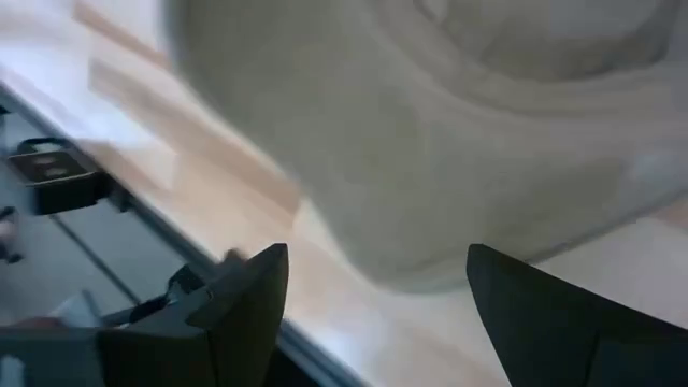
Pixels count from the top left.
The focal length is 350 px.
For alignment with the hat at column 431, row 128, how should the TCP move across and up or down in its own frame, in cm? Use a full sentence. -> In gripper coordinates, pointing the fingers straight at the hat at column 431, row 128 calls for a shift of 2.6 centimeters to the right and 3.0 centimeters up.
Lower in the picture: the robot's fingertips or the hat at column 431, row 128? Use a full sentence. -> The robot's fingertips are lower in the picture.
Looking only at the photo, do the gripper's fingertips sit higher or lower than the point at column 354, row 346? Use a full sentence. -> The gripper's fingertips are higher in the photo.
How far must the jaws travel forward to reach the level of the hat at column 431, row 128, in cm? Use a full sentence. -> Depth-wise, along the approach, the hat at column 431, row 128 lies in front of the fingers by 5.2 centimeters.
